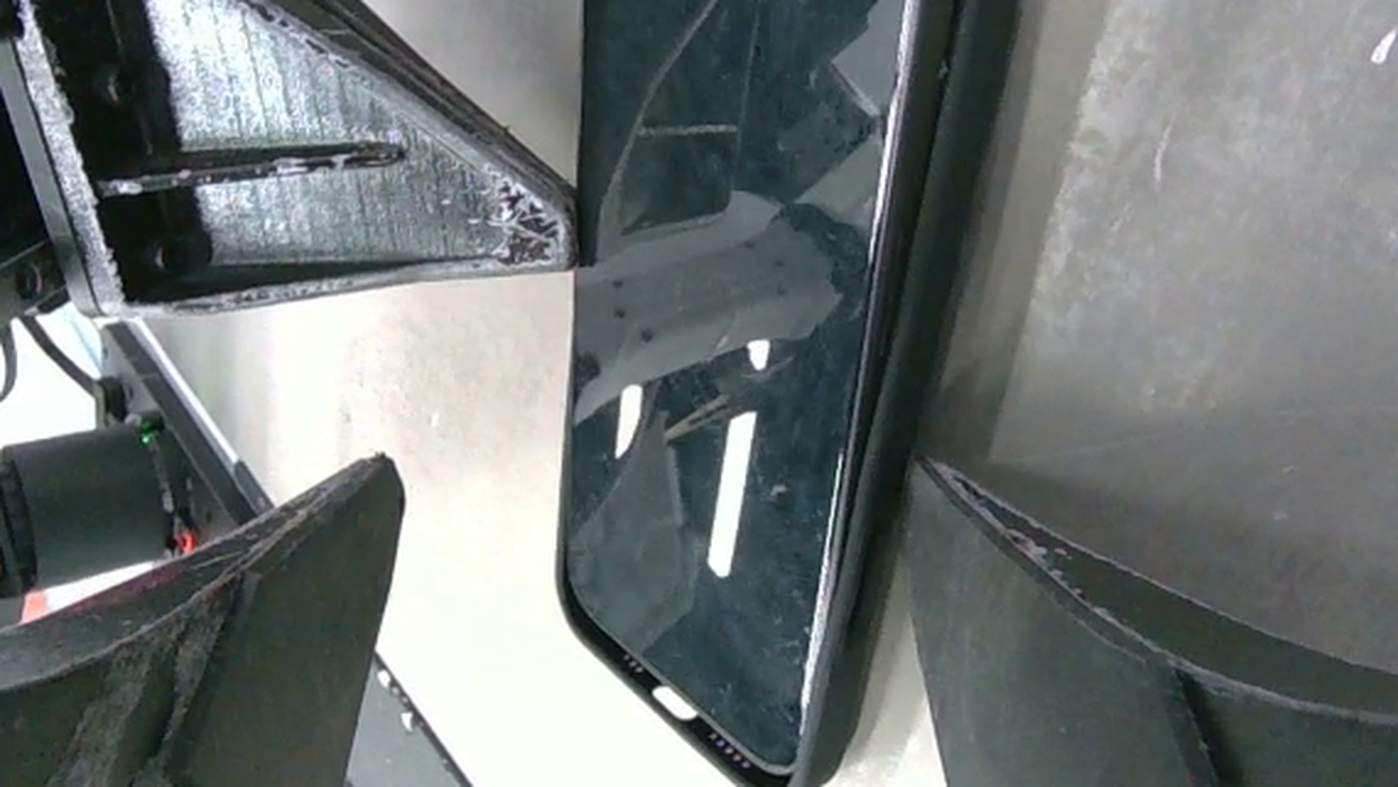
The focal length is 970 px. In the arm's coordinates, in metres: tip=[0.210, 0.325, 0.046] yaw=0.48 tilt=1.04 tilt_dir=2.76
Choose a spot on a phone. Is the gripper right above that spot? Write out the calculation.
Phone: pixel (778, 170)
Spot straight below the gripper: (714, 462)
Gap right in the image ~ 0.016 m
Gap up in the image ~ 0.047 m
Image right, in the arm's axes = (cos(yaw), sin(yaw)) = (cos(0.48), sin(0.48)) = (0.887, 0.462)
Image up, in the arm's axes = (-sin(yaw), cos(yaw)) = (-0.462, 0.887)
Move = gap right * image right + gap up * image up = 0.016 * (0.887, 0.462) + 0.047 * (-0.462, 0.887) = (-0.008, 0.049) m
Target = tip + move = (0.210, 0.325) + (-0.008, 0.049) = (0.202, 0.374) m
Length of the move = sqrt((-0.008)**2 + 0.049**2) = 0.050 m
Lined up (within 0.02 m)? 0.050 >= 0.02, so no
